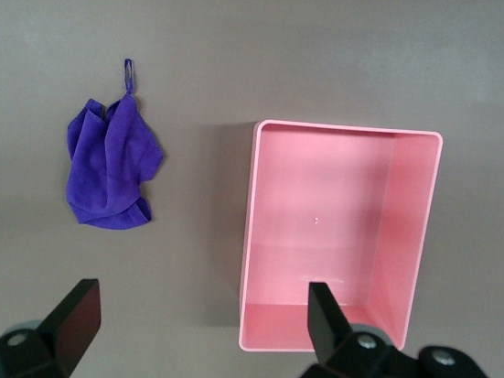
The TCP must translate sideways to align with the cloth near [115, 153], by 14.7 centimeters left.
In the end effector frame, the vertical misalignment between the approach axis and the cloth is 3.0 centimeters up.
The estimated depth of the cloth from the camera is 49.4 centimeters.
